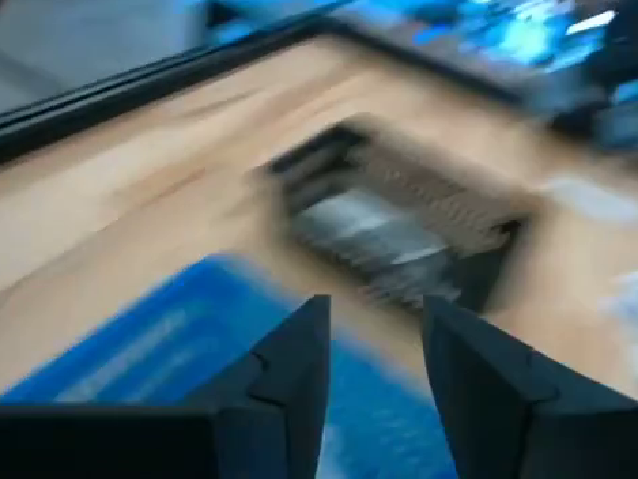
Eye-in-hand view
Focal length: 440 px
distance from camera to the point at [350, 252] ... 26.3 cm
the point at [182, 70] → the point at [309, 347] length ... 42.1 cm
camera depth of the point at [354, 46] ... 60.0 cm
farthest of the point at [182, 70] and the point at [351, 286] ... The point at [182, 70]
